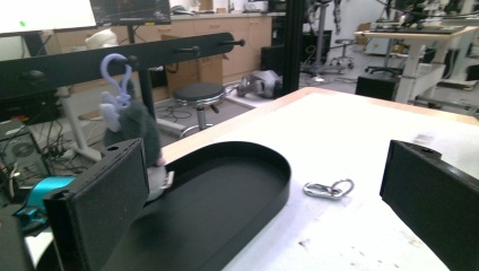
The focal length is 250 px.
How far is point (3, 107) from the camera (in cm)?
201.9
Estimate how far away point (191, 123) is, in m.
2.121
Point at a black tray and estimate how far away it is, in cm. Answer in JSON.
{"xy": [193, 228], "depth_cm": 27.9}
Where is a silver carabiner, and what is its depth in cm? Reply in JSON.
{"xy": [316, 190], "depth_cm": 33.0}
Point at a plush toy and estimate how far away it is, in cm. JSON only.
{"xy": [130, 122], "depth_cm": 21.2}
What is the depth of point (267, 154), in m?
0.383
